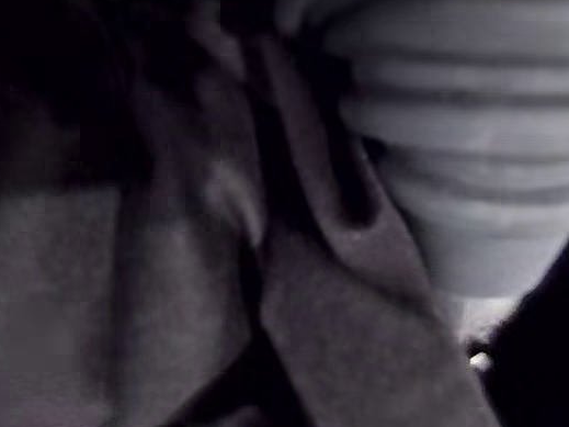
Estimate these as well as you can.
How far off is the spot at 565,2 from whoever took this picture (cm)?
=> Approximately 8.0 cm.
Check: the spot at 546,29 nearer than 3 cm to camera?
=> No.
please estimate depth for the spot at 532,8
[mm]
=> It's roughly 82 mm from the lens.
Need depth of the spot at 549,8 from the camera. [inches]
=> It's roughly 3.2 in from the lens.
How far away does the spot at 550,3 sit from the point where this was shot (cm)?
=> Its depth is about 8.1 cm.
